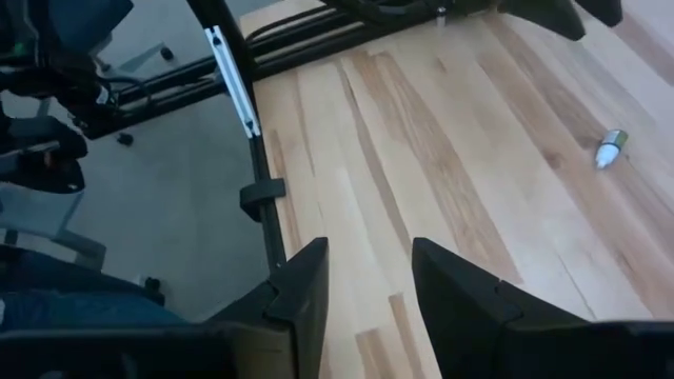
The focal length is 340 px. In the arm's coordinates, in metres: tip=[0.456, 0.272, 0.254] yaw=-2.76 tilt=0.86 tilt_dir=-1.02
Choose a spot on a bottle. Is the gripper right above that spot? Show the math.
Bottle: pixel (610, 147)
Where the gripper would land: (399, 332)
Offset right in the picture: about 0.244 m
Offset up in the picture: about 0.180 m
Picture right, in the arm's axes = (cos(yaw), sin(yaw)) = (cos(-2.76), sin(-2.76)) = (-0.928, -0.372)
Picture up, in the arm's axes = (-sin(yaw), cos(yaw)) = (0.372, -0.928)
Move = offset right * picture right + offset up * picture up = 0.244 * (-0.928, -0.372) + 0.180 * (0.372, -0.928) = (-0.159, -0.258) m
Goal = tip + move = (0.456, 0.272) + (-0.159, -0.258) = (0.297, 0.014) m
Length of the move = sqrt((-0.159)^2 + (-0.258)^2) = 0.303 m
Lined up (within 0.02 m)? 0.303 >= 0.02, so no
